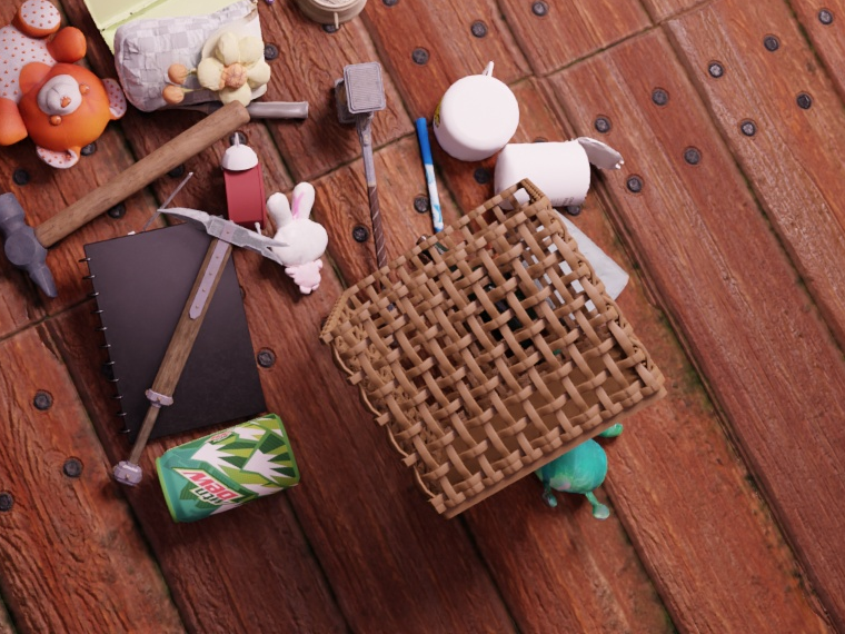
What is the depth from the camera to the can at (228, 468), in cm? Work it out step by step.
Opposite edges: (162, 492), (290, 446)
True size parallel to the image plane ≈ 15.0 cm
Size in pixels = √((290 - 162)² + (492 - 446)²) = 136 px
Focal length ≈ 1020 px
Depth = focal length × true size / size in pixels = 1020 × 15.0 / 136 = 112.5 cm
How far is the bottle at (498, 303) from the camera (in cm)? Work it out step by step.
Opposite edges: (417, 241), (556, 354)
True size parallel to the image plane ≈ 21.0 cm
Size in pixels = √((556 - 417)² + (354 - 241)²) = 179 px
Depth = focal length × true size / size in pixels = 1020 × 21.0 / 179 = 119.7 cm
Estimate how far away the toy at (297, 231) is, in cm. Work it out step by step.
Opposite edges: (281, 192), (309, 293)
True size parallel to the image plane ≈ 12.2 cm
Size in pixels = √((309 - 281)² + (293 - 192)²) = 105 px
Depth = focal length × true size / size in pixels = 1020 × 12.2 / 105 = 118.5 cm
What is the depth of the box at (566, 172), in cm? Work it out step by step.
Opposite edges: (493, 176), (623, 163)
True size parallel to the image plane ≈ 15.5 cm
Size in pixels = √((623 - 493)² + (176 - 163)²) = 131 px
Depth = focal length × true size / size in pixels = 1020 × 15.5 / 131 = 120.7 cm
